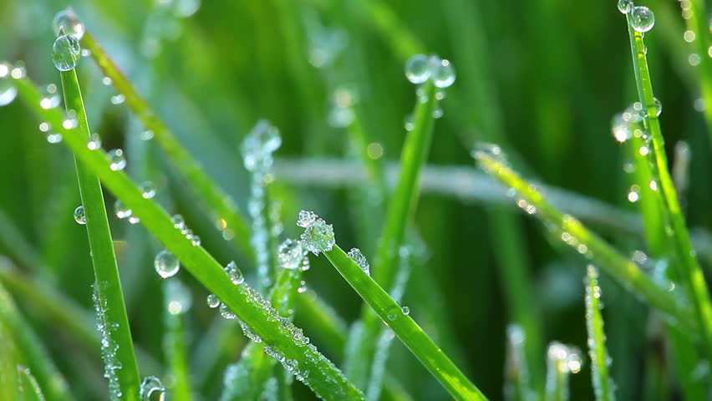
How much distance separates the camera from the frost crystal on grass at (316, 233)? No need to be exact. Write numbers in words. Eleven centimetres
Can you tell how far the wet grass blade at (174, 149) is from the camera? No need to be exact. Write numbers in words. Fourteen centimetres
